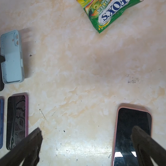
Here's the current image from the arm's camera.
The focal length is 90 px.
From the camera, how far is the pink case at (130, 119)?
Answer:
Around 0.210 m
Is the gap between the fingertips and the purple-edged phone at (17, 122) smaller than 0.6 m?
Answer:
Yes
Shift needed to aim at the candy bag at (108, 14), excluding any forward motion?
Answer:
Right: 0.063 m, up: 0.120 m
